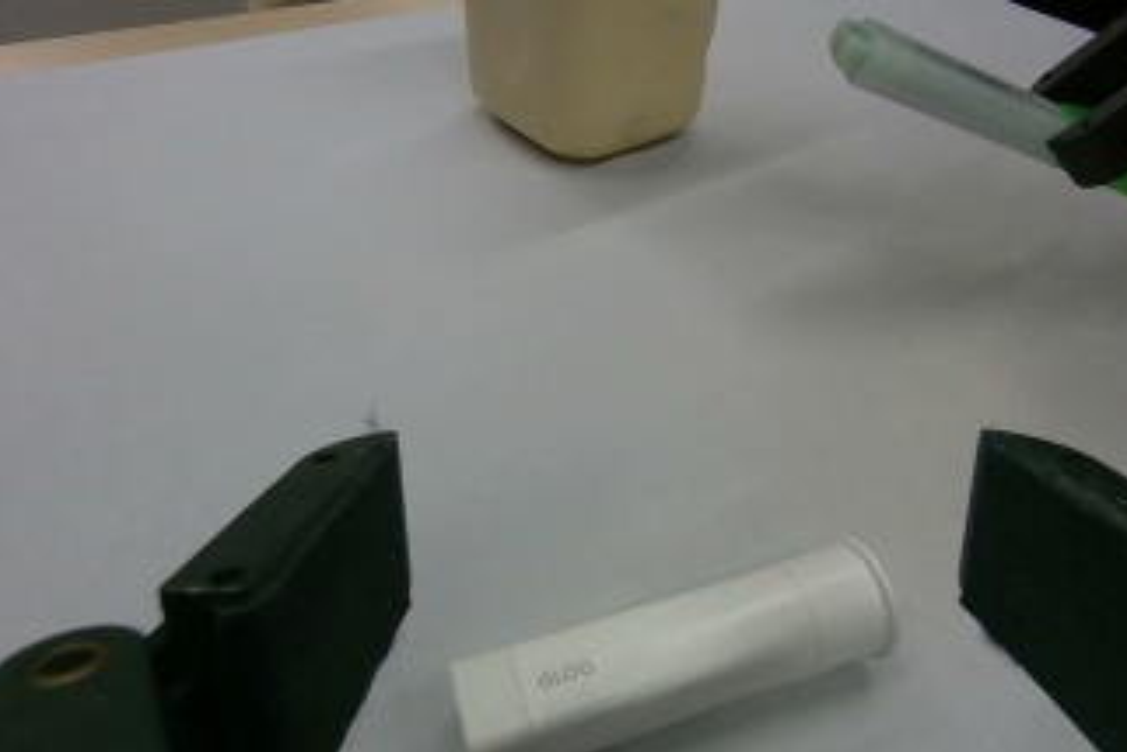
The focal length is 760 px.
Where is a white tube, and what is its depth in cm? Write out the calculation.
Position in the image: (586, 687)
Edge pixels: (464, 728), (890, 598)
Size in the image = sqrt((890 - 464)**2 + (728 - 598)**2) = 445 px
Actual size ~ 8.5 cm
Distance = focal length * actual size / size in the image = 760 * 8.5 / 445 = 14.5 cm
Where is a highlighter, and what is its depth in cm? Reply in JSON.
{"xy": [897, 68], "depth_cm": 22.5}
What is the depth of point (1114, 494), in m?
0.078
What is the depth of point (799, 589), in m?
0.150
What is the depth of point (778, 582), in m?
0.152
